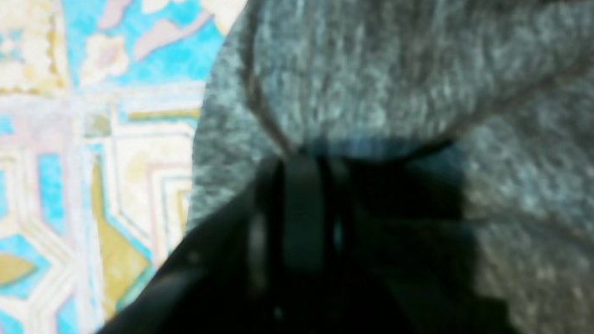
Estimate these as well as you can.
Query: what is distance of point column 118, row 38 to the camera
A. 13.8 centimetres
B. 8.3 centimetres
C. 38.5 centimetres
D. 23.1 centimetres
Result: A
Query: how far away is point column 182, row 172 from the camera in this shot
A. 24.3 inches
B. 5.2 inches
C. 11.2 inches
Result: B
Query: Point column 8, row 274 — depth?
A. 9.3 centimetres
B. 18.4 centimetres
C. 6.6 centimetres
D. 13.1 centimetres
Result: D
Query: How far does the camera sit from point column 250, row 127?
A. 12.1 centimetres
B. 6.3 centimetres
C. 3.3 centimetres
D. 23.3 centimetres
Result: A
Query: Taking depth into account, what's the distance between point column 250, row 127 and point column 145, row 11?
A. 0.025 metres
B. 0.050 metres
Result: B
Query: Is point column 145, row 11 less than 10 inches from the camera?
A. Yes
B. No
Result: A
